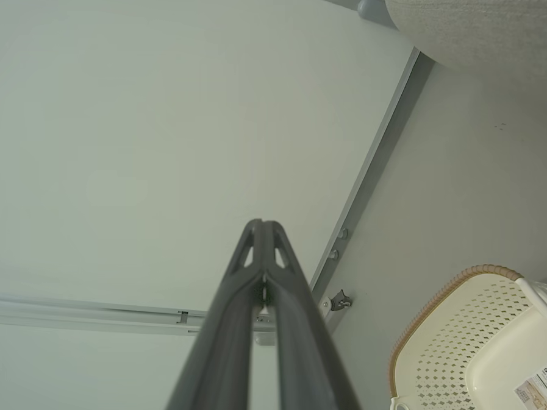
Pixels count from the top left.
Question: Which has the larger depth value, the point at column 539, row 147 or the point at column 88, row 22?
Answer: point at column 88, row 22

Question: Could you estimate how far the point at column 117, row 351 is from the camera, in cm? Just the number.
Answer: 77.6

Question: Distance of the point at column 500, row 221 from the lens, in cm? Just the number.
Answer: 51.4

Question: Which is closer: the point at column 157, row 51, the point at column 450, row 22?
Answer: point at column 450, row 22

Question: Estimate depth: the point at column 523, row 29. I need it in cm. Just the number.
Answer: 19.5

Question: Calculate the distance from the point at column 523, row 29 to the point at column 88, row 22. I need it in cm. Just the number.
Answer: 68.5

